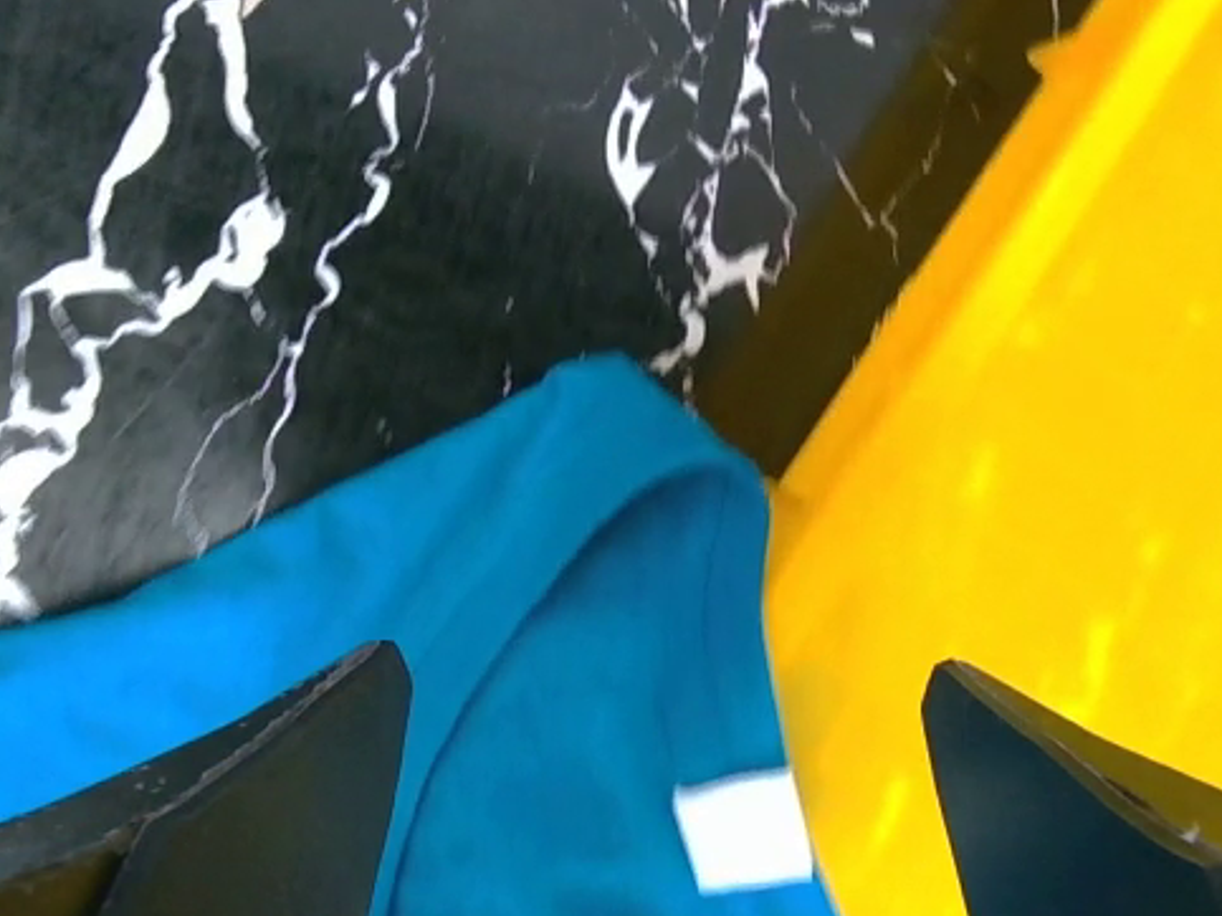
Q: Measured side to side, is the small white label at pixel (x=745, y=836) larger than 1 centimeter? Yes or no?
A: yes
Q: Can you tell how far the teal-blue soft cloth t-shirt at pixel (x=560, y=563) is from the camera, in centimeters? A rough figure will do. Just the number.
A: 22
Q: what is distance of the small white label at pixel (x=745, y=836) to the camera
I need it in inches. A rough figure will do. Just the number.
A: 8
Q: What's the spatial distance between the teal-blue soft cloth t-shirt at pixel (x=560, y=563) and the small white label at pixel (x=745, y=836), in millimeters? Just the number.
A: 70
